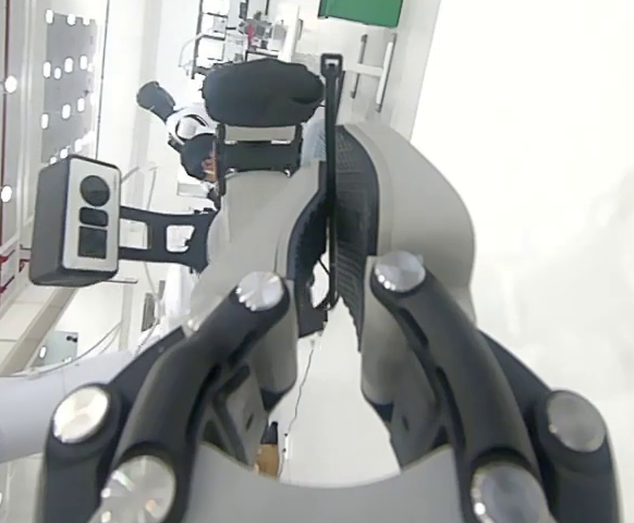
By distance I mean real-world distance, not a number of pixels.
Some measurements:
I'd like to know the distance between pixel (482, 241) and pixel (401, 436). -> roughly 442 millimetres
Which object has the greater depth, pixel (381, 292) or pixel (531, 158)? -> pixel (531, 158)
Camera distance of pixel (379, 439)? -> roughly 2626 millimetres
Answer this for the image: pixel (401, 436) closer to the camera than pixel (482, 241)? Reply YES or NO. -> YES
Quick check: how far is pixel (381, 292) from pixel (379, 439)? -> roughly 2684 millimetres
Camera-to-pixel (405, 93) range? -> roughly 2485 millimetres
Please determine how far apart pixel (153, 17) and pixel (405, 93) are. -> roughly 5209 millimetres
